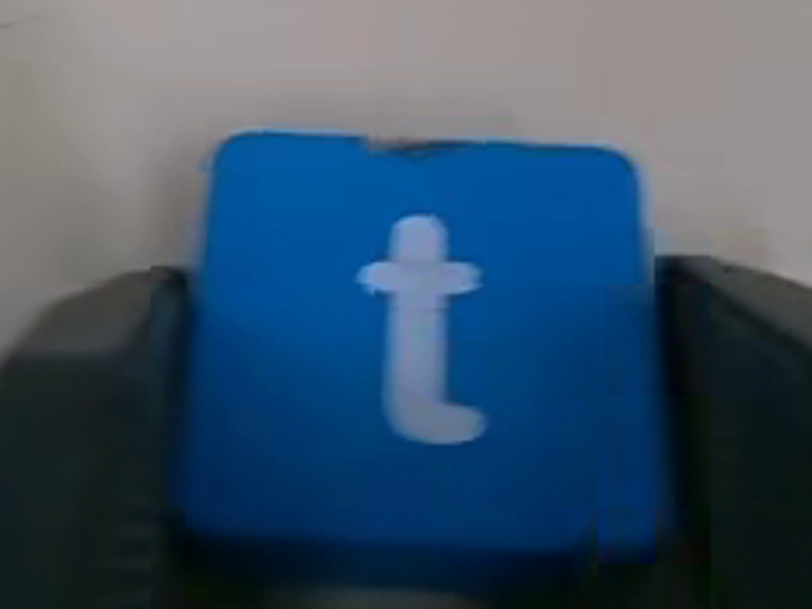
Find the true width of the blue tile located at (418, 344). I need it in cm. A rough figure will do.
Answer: 3 centimeters.
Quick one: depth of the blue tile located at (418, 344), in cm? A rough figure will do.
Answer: 10 centimeters.
